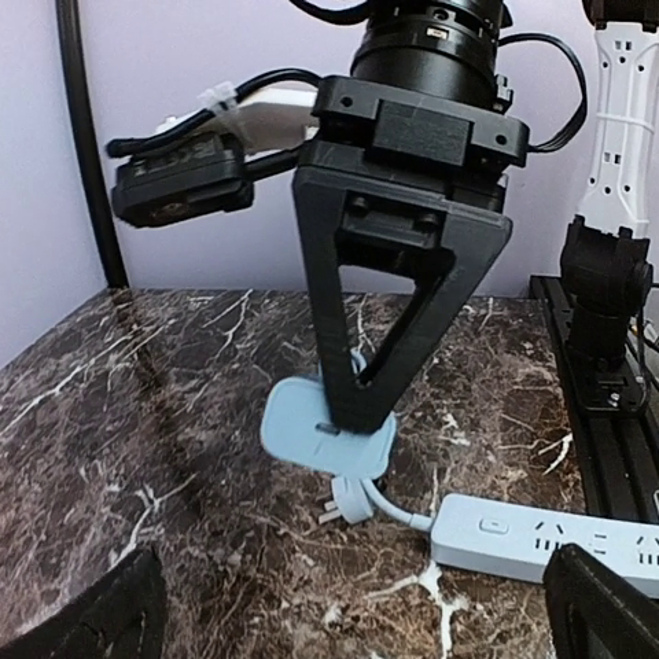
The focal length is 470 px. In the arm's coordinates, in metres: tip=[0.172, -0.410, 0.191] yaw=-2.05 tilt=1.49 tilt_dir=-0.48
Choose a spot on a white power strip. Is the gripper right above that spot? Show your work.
White power strip: at (486, 536)
Going straight down, the gripper lands: below the image
Gap right in the image ~ 0.069 m
Gap up in the image ~ 0.118 m
Image right, in the arm's axes = (cos(yaw), sin(yaw)) = (cos(-2.05), sin(-2.05)) = (-0.461, -0.887)
Image up, in the arm's axes = (-sin(yaw), cos(yaw)) = (0.887, -0.461)
Move = gap right * image right + gap up * image up = 0.069 * (-0.461, -0.887) + 0.118 * (0.887, -0.461) = (0.073, -0.116) m
New position = tip + move = (0.172, -0.410) + (0.073, -0.116) = (0.245, -0.526) m
Distance to move = sqrt(0.073**2 + (-0.116)**2) = 0.137 m
Lined up (within 0.02 m)? 0.137 >= 0.02, so no
